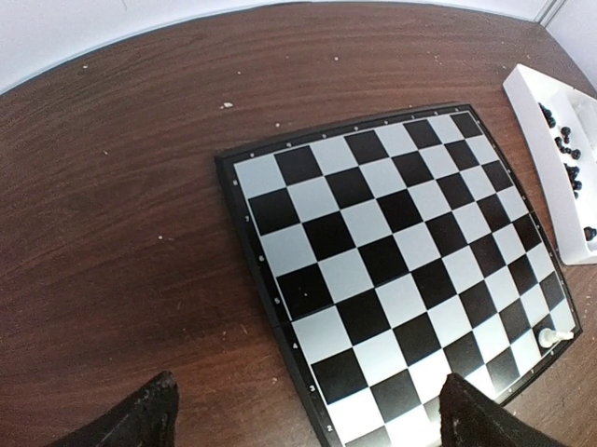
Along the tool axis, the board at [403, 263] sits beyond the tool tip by 13.7 centimetres.
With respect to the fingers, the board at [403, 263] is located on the right.
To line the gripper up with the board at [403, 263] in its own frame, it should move 7.0 centimetres to the right and 2.9 centimetres down.
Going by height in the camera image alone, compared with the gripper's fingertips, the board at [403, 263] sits higher.
